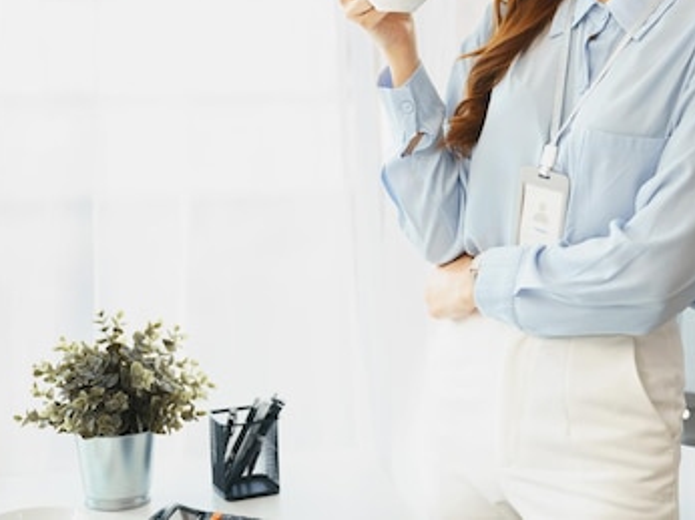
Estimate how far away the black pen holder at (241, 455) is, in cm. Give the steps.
Edges: (245, 405), (245, 499)
Real size: about 11.4 cm
Size in pixels = 499 - 405 = 94 px
Focal length: about 1270 px
Distance from the camera = focal length * real size / size in pixels = 1270 * 11.4 / 94 = 154.0 cm
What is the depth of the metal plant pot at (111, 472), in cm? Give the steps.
Edges: (116, 436), (116, 511)
Real size: about 8.9 cm
Size in pixels = 511 - 436 = 75 px
Distance from the camera = focal length * real size / size in pixels = 1270 * 8.9 / 75 = 150.7 cm
